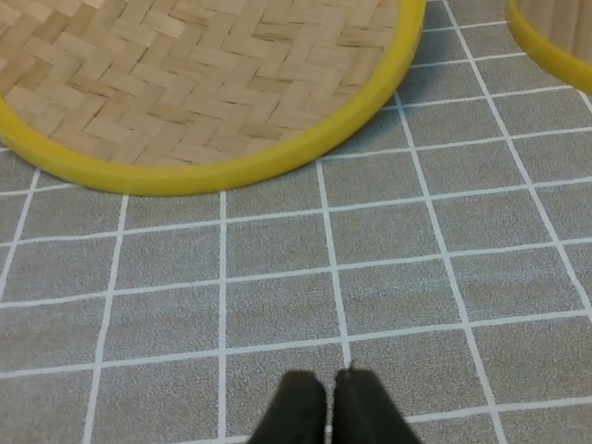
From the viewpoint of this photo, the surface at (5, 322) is 13 in away.
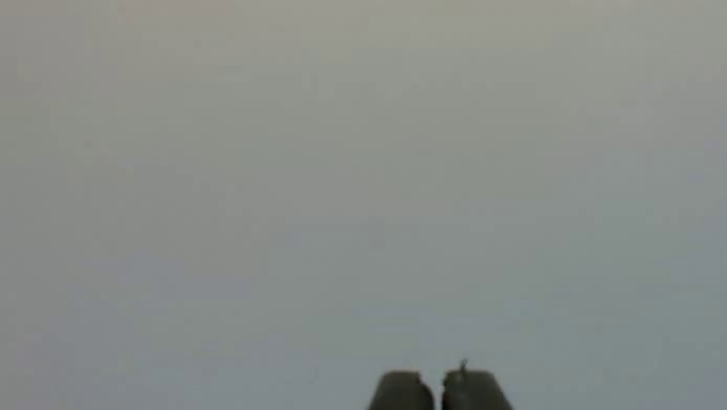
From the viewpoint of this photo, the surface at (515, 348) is 15 in away.
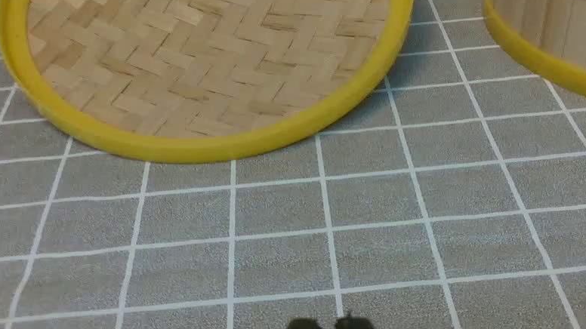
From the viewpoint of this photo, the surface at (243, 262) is 12 in away.
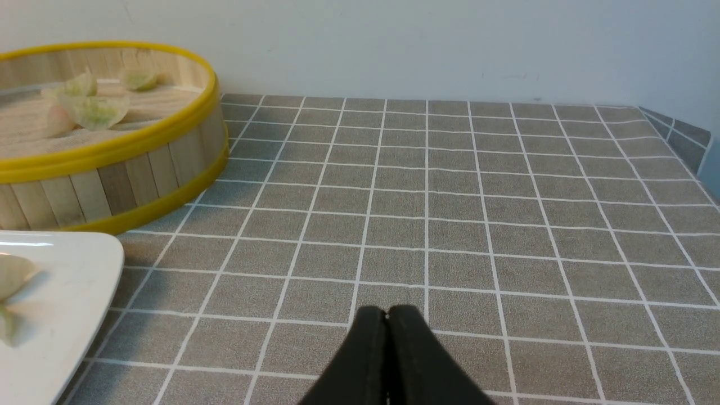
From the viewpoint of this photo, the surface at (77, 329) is 11 in away.
